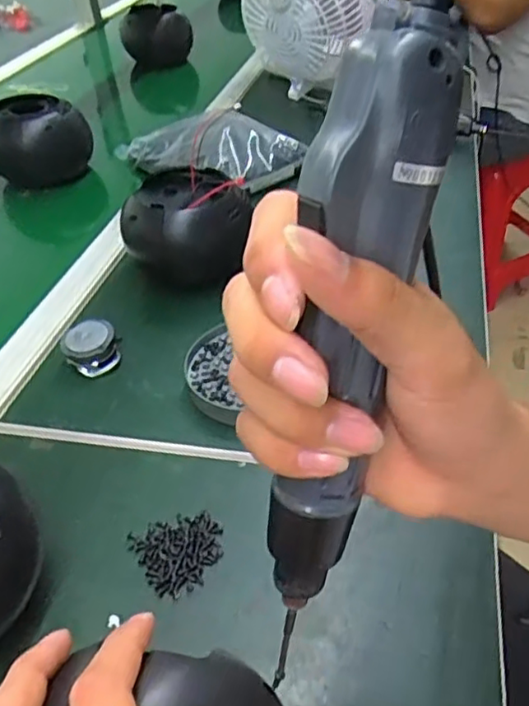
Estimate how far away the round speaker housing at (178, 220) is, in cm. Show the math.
Edges: (120, 226), (250, 226)
True size ≈ 13.8 cm
Size in pixels = 250 − 120 = 130 px
Focal length ≈ 600 px
Distance from the camera = focal length × true size / size in pixels = 600 × 13.8 / 130 = 63.7 cm
